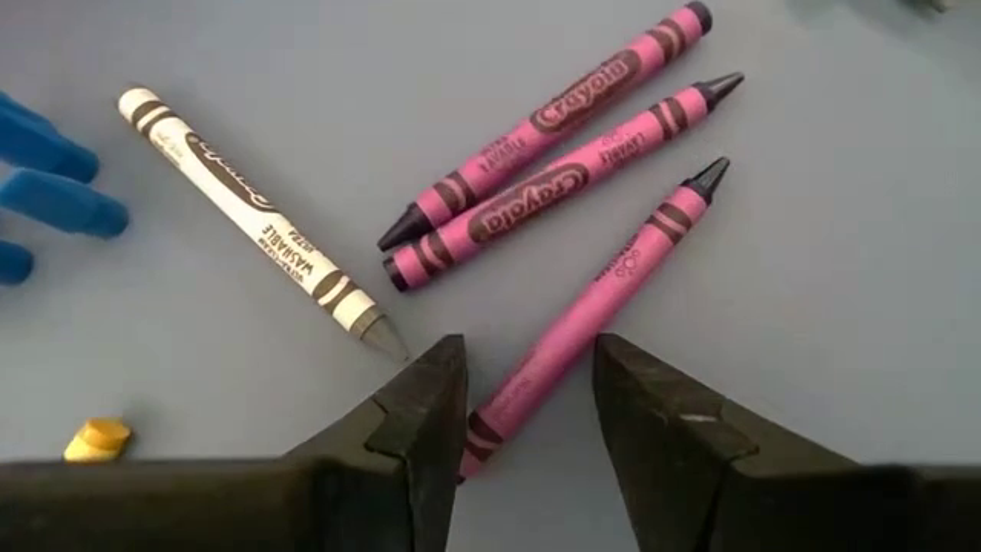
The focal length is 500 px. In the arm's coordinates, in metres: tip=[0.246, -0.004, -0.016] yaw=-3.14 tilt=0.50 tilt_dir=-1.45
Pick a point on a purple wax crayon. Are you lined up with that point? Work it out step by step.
Purple wax crayon: at (451, 244)
Spot straight below the gripper: (538, 360)
Gap right in the picture ≈ -0.018 m
Gap up in the picture ≈ 0.024 m
Picture right, in the arm's axes = (cos(yaw), sin(yaw)) = (cos(-3.14), sin(-3.14)) = (-1.000, -0.002)
Picture up, in the arm's axes = (-sin(yaw), cos(yaw)) = (0.002, -1.000)
Move = gap right × picture right + gap up × picture up = -0.018 × (-1.000, -0.002) + 0.024 × (0.002, -1.000) = (0.018, -0.024) m
New position = tip + move = (0.246, -0.004) + (0.018, -0.024) = (0.264, -0.028) m
Distance to move = √(0.018² + (-0.024)²) = 0.030 m
Lined up (within 0.02 m)? 0.030 ≥ 0.02, so no
